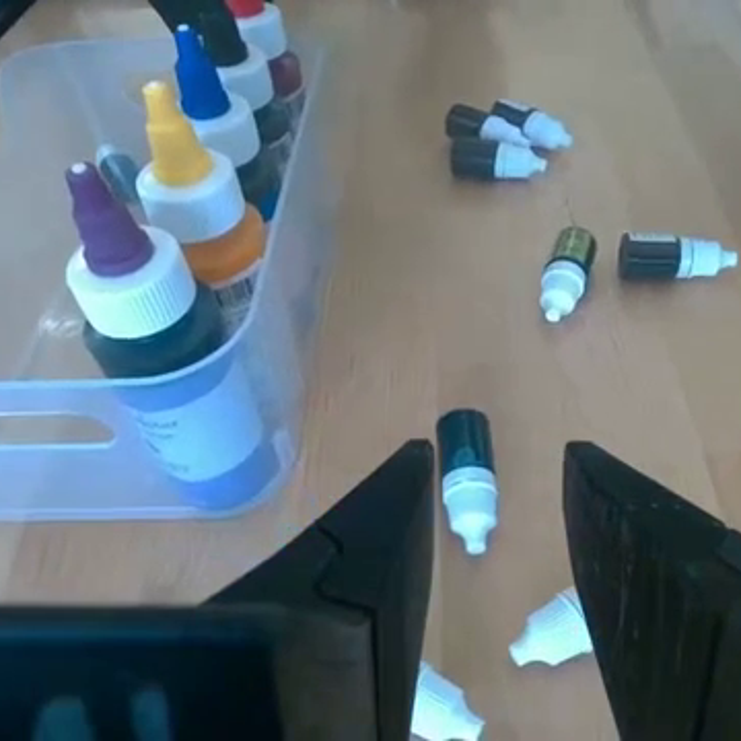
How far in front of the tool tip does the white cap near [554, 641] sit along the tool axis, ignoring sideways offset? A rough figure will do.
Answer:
5 cm
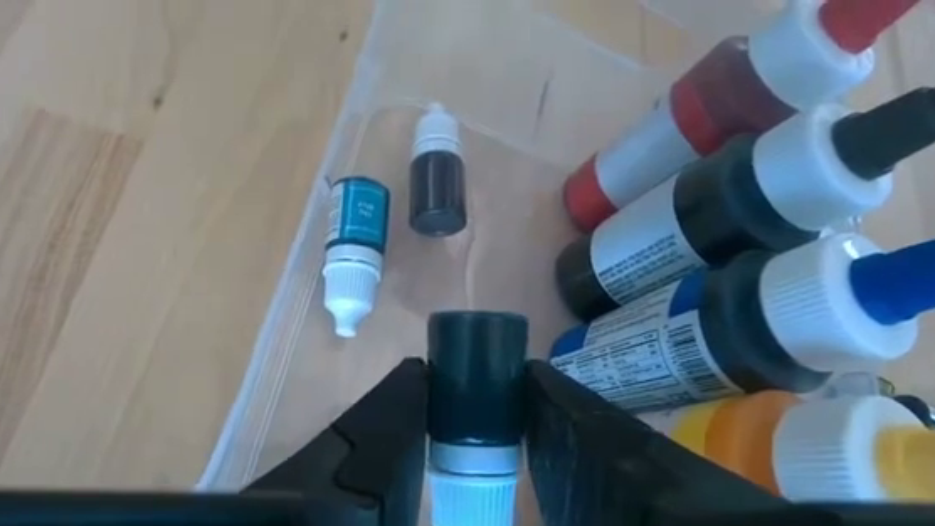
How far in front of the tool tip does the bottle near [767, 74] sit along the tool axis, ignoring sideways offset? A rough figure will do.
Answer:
5 cm
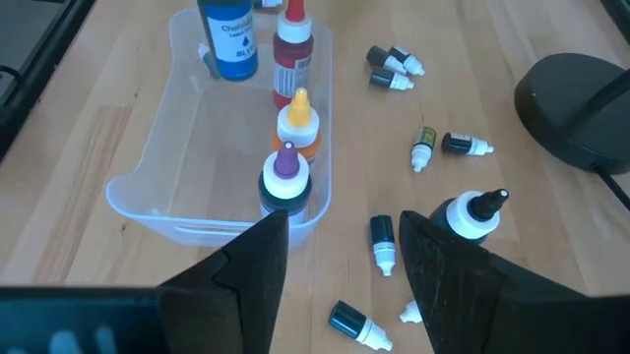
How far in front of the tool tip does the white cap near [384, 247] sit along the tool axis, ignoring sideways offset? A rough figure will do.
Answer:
13 cm
